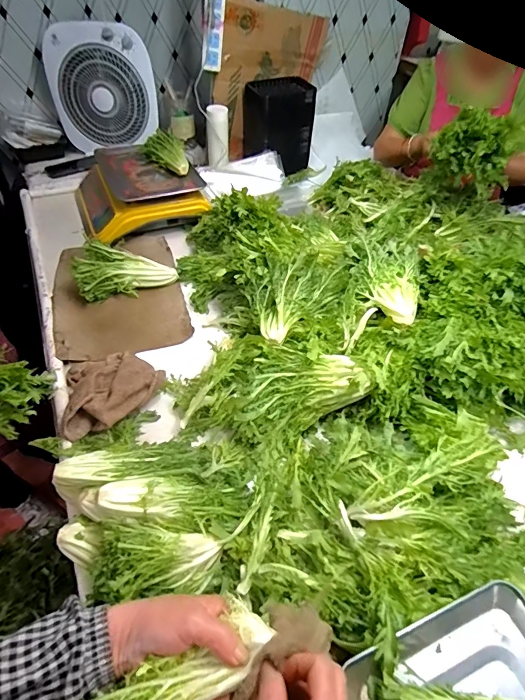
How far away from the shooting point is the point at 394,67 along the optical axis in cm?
142.4

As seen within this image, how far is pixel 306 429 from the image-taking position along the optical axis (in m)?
0.690

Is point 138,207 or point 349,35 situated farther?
point 349,35

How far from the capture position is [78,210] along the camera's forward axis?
3.840 ft

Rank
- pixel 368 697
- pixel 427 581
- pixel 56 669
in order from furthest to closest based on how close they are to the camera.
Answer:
pixel 427 581 > pixel 368 697 > pixel 56 669

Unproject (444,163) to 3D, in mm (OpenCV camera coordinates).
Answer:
(444, -455, 969)

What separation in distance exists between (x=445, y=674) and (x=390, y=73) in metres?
1.703

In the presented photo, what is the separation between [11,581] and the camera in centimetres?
91.3

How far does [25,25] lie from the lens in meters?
1.189

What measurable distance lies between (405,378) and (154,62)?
1387mm

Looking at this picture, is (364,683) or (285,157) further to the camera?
(285,157)

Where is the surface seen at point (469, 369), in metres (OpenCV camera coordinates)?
(0.346, 0.033, 0.663)

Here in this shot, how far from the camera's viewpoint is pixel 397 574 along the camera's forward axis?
474 millimetres

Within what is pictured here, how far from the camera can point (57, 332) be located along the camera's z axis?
81.5cm

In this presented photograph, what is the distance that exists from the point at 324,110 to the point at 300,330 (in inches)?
41.27

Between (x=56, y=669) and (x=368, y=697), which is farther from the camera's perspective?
(x=368, y=697)

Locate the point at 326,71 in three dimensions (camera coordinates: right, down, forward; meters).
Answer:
(0.212, -0.929, 1.322)

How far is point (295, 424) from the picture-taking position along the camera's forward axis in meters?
0.682

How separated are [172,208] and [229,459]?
70.4 centimetres

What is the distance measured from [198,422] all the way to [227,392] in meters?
0.072

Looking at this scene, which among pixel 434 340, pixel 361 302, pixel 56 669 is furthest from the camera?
pixel 361 302

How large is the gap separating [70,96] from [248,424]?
123.4cm

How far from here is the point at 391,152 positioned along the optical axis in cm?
130.8
